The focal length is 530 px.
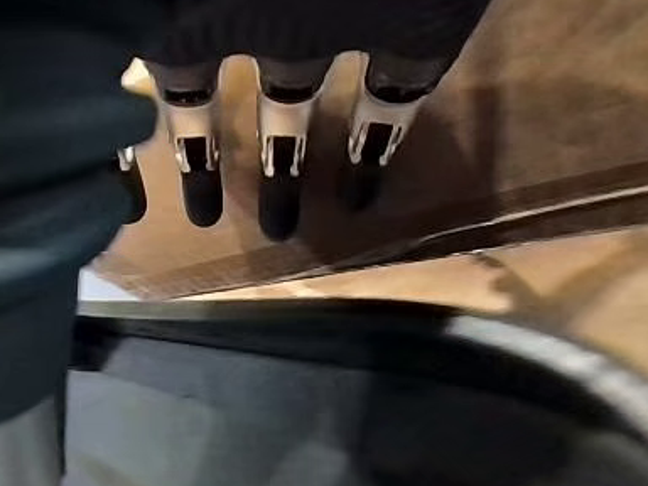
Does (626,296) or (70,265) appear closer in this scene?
(70,265)

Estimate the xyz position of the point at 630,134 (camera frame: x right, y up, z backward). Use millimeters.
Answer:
(54, 19, -109)

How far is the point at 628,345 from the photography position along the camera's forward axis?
0.102 m

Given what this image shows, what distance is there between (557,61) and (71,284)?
0.089 m

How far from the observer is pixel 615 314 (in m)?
0.106

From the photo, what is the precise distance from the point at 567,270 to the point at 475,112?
3.7cm

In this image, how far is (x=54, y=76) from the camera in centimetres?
4.7

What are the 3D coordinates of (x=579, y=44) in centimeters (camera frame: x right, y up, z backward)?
(4.1, 3.2, -10.0)

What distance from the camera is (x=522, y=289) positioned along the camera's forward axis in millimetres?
118

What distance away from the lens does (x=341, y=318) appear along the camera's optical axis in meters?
0.119

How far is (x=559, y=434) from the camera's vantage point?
0.098 m

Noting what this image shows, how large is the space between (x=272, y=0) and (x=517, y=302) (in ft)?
0.252

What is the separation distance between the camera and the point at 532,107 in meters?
0.110

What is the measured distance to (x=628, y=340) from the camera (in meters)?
0.102

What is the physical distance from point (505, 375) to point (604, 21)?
6.1 centimetres

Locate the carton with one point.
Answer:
[640,127]

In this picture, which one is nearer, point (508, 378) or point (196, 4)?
point (196, 4)

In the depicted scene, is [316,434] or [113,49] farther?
[316,434]
